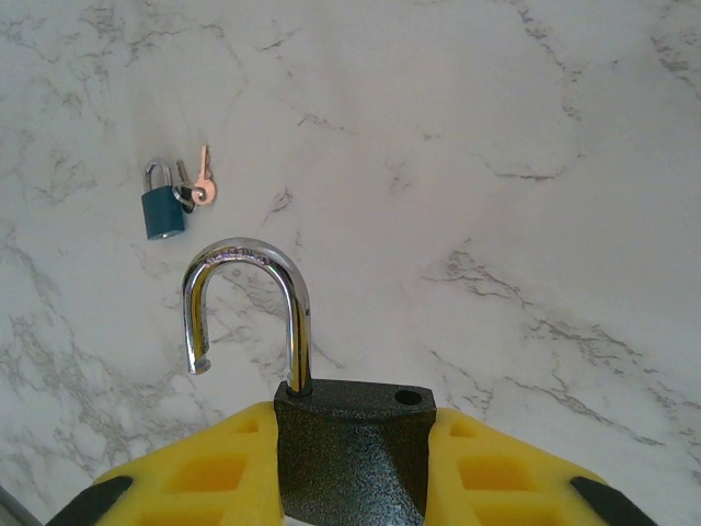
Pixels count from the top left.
From the viewpoint of this photo, the small blue padlock at (164, 210) is 22.5 centimeters away.
Of the dark grey padlock at (351, 438) and the copper-coloured key at (204, 179), the more remote from the camera is the copper-coloured key.
Of the surface at (79, 310) and the surface at (186, 416), nearest the camera position is the surface at (186, 416).
